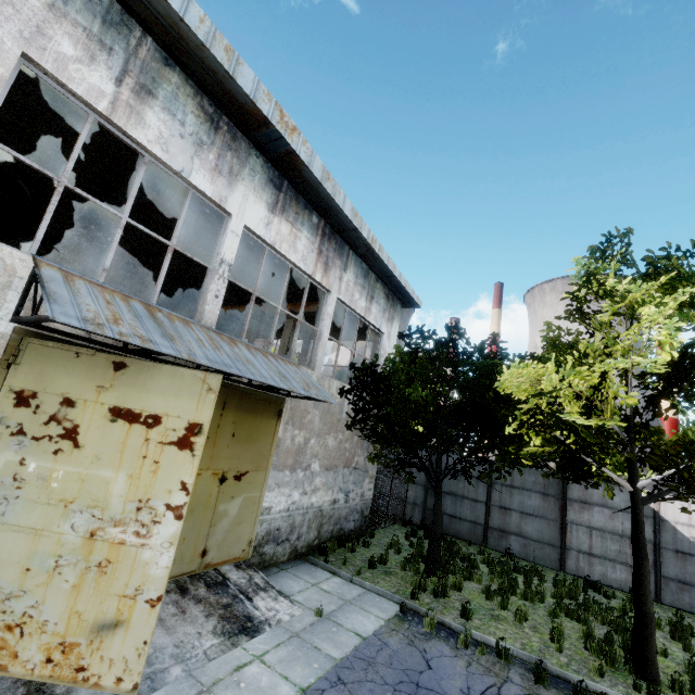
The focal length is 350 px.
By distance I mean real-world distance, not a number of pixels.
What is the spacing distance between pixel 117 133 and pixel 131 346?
366 centimetres

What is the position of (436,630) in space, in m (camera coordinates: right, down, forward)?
(1.94, 6.22, 7.64)

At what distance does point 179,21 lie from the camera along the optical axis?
5984 mm

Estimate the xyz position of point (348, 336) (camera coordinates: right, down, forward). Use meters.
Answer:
(0.03, -0.54, 16.61)

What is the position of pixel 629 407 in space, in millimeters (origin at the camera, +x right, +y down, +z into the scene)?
(6849, 1465, 8445)

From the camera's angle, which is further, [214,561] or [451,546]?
[451,546]

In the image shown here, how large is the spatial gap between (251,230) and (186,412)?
514cm

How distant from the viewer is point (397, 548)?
12289 millimetres

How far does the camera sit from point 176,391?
4.84 metres

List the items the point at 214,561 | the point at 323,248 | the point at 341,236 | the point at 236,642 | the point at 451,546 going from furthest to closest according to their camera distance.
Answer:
the point at 451,546, the point at 341,236, the point at 323,248, the point at 214,561, the point at 236,642

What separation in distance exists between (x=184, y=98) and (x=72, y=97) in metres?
2.00

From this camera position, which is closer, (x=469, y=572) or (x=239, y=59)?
(x=239, y=59)

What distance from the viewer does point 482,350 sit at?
1064cm

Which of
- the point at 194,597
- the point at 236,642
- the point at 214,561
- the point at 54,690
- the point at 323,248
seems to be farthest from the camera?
the point at 323,248

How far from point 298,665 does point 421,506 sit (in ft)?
41.3

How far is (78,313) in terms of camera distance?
4.31 m

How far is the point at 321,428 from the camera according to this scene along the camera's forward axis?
1096cm

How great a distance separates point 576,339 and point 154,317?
36.8 ft

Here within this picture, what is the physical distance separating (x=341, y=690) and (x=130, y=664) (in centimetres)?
316

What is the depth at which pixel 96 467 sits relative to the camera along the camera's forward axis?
14.9 feet

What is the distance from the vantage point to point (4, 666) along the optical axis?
4.02 meters

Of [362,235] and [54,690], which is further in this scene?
[362,235]

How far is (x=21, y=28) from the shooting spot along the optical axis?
15.6 ft
